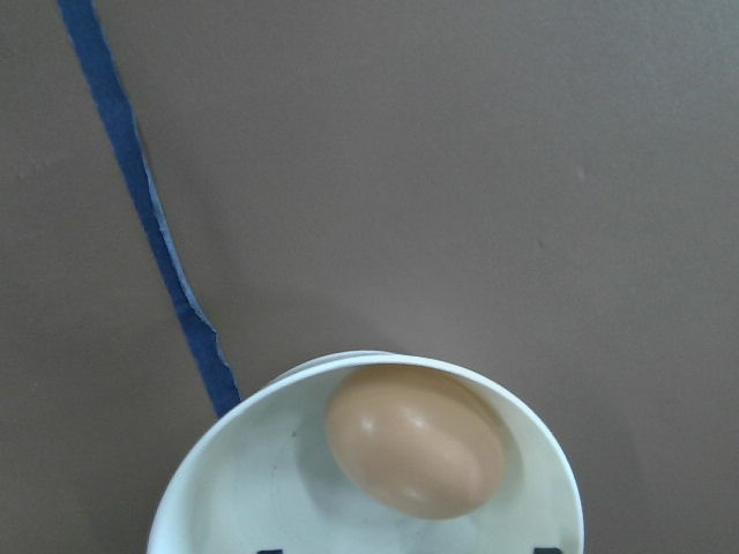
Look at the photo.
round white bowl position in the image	(530, 461)
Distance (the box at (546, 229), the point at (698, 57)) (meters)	Not in the image.
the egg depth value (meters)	0.15
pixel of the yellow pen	Yellow pen not visible.
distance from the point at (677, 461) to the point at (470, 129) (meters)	0.15
